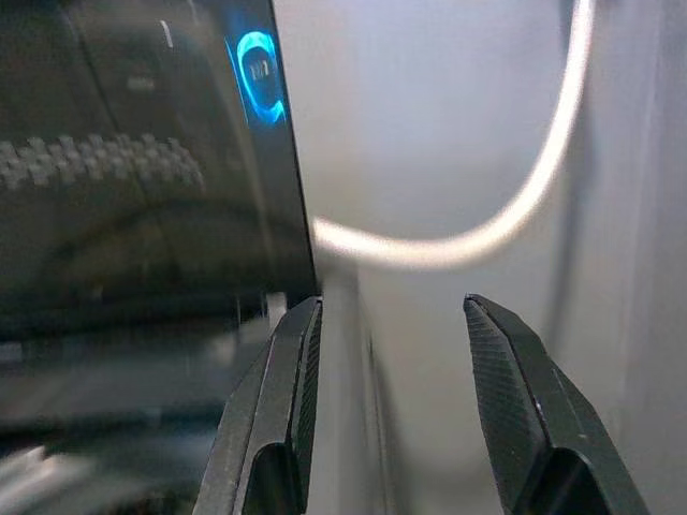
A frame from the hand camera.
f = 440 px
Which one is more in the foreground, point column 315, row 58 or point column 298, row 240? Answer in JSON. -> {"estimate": "point column 298, row 240"}
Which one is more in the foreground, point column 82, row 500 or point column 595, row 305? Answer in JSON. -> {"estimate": "point column 82, row 500"}
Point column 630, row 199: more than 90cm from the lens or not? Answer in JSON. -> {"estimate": false}
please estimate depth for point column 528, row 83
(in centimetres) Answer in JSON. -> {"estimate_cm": 44.4}
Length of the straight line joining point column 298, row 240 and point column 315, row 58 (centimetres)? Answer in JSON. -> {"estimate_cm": 20.6}
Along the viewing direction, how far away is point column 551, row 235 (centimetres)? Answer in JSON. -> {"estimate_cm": 49.7}
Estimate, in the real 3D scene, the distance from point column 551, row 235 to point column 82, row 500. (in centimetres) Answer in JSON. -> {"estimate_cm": 58.5}
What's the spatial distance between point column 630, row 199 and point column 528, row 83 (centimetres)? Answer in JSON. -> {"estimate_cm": 17.0}
